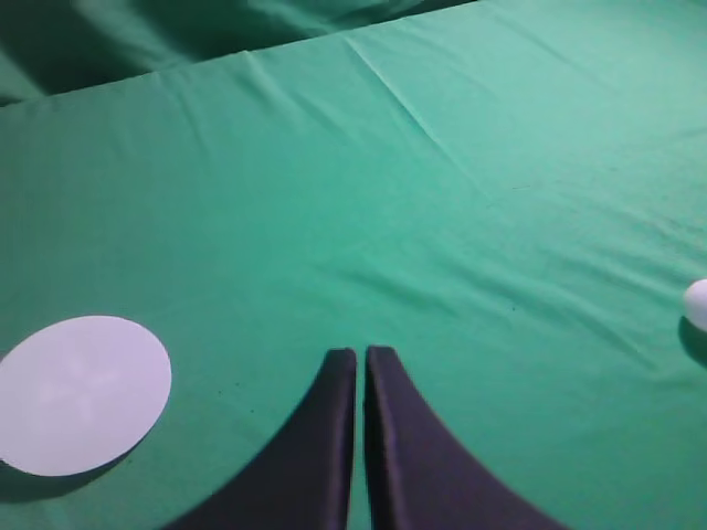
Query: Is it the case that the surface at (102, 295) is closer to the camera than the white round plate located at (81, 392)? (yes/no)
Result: No
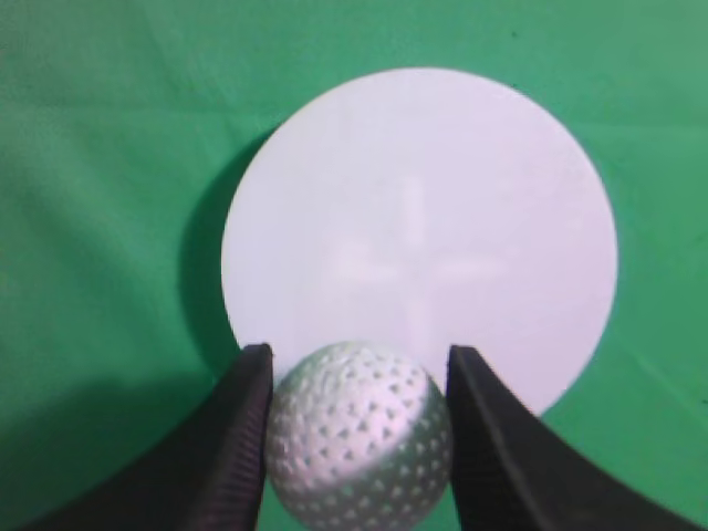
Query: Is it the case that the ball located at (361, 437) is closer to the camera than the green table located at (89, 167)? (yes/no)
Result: Yes
